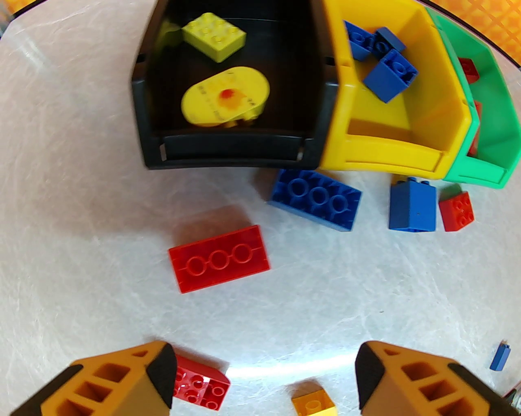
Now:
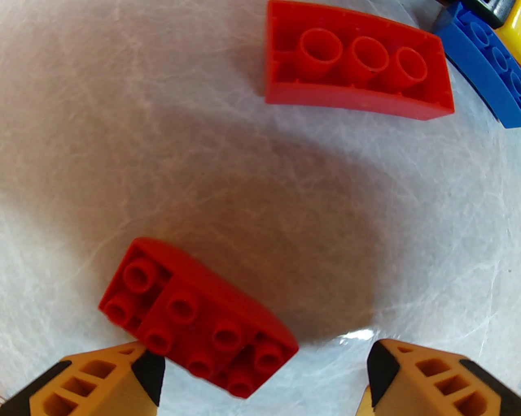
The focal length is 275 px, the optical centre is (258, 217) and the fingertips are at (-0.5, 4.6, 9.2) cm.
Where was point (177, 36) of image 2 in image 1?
[135, 256]
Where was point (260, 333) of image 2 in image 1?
[211, 380]
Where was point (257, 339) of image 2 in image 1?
[210, 382]
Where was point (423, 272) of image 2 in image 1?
[294, 336]
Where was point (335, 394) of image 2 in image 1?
[273, 405]
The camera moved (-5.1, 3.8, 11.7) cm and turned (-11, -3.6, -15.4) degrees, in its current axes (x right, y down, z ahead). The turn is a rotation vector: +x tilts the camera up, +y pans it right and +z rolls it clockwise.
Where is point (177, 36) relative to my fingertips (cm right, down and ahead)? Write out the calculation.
Match in image 1: (135, 256)
Lens distortion: too large to triangulate
Depth ≈ 8.4 cm
Right of the camera ≈ -3.2 cm
Down from the camera ≈ -7.0 cm
From the fingertips = (right, down, depth) - fingertips = (-3.2, -7.0, 8.4) - (-0.5, 4.6, 9.2) = (-2.7, -11.6, -0.8) cm
If I closed now, would that point be between the fingertips? no
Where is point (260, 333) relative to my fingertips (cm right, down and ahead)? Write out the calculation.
Match in image 1: (211, 380)
Lens distortion: too large to triangulate
Depth ≈ 8.1 cm
Right of the camera ≈ 0.1 cm
Down from the camera ≈ 3.7 cm
From the fingertips = (right, down, depth) - fingertips = (0.1, 3.7, 8.1) - (-0.5, 4.6, 9.2) = (0.6, -0.9, -1.1) cm
If I closed now, would that point be between the fingertips? maybe
